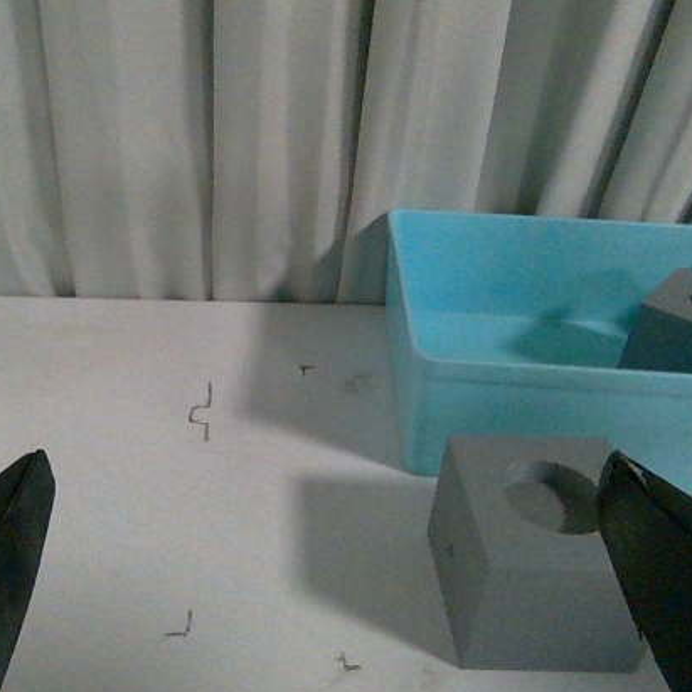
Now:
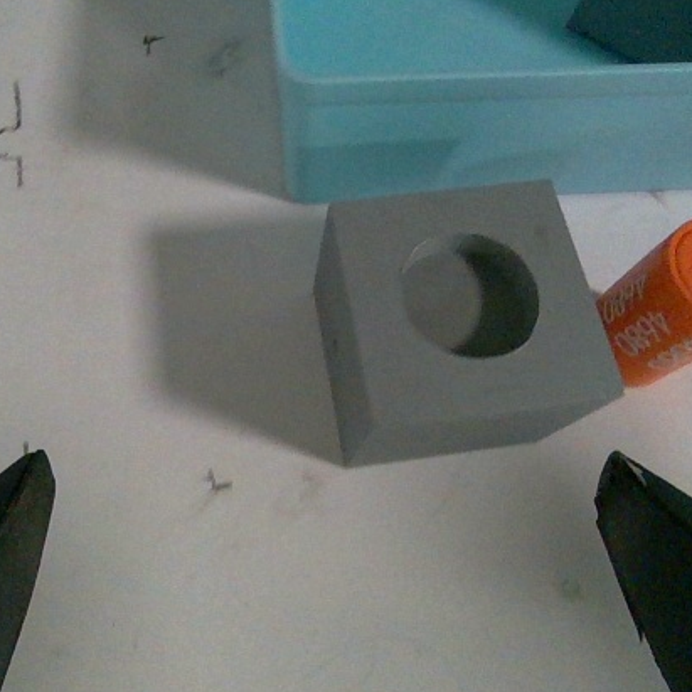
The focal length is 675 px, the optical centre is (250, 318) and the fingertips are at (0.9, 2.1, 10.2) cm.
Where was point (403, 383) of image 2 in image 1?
[508, 540]
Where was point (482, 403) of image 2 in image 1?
[570, 561]
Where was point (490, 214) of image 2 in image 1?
[565, 452]
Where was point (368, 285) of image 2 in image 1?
[479, 481]
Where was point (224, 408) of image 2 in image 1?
[355, 607]
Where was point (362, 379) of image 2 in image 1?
[478, 535]
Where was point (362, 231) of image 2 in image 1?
[473, 451]
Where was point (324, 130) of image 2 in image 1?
[439, 402]
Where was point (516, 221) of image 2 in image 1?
[584, 457]
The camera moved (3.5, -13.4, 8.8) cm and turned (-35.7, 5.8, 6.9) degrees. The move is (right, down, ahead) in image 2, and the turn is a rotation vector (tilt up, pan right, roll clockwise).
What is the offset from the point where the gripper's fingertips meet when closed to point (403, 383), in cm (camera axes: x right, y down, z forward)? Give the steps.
Match in image 1: (508, 540)
Lens distortion: small
Corrected for the turn = (508, 540) rotated by (35.7, -5.8, -6.9) degrees = (431, 77)
Shift in y = 77 - 383 = -306 px
Pixels from centre = 77 - 318 = -241 px
Depth = (focal length × move down - pixels from centre × move ahead) / shift = (675 × (-13.4) - (-241) × 8.8) / (-306) = (-9045 - (-2120.8)) / (-306) = -6924.2 / (-306) = 22.6 cm
Right of the camera = (x - centre x) × depth / focal length = (403 - 250) × 22.6 / 675 = 5.1 cm
Down from the camera = (y - centre y) × depth / focal length = (383 - 318) × 22.6 / 675 = 2.2 cm
Offset = (right, down, depth) - fingertips = (5.1, 2.2, 22.6) - (0.9, 2.1, 10.2) = (4.2, 0.1, 12.4) cm
Between the fingers? no
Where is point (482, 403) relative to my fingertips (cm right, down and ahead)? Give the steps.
Match in image 1: (570, 561)
Lens distortion: small
Corrected for the turn = (570, 561) rotated by (35.7, -5.8, -6.9) degrees = (487, 90)
Shift in y = 90 - 403 = -313 px
Pixels from centre = 90 - 318 = -228 px
Depth = (focal length × move down - pixels from centre × move ahead) / shift = (675 × (-13.4) - (-228) × 8.8) / (-313) = (-9045 - (-2006.4)) / (-313) = -7038.6 / (-313) = 22.5 cm
Right of the camera = (x - centre x) × depth / focal length = (482 - 250) × 22.5 / 675 = 7.7 cm
Down from the camera = (y - centre y) × depth / focal length = (403 - 318) × 22.5 / 675 = 2.8 cm
Offset = (right, down, depth) - fingertips = (7.7, 2.8, 22.5) - (0.9, 2.1, 10.2) = (6.8, 0.7, 12.3) cm
Between the fingers? no
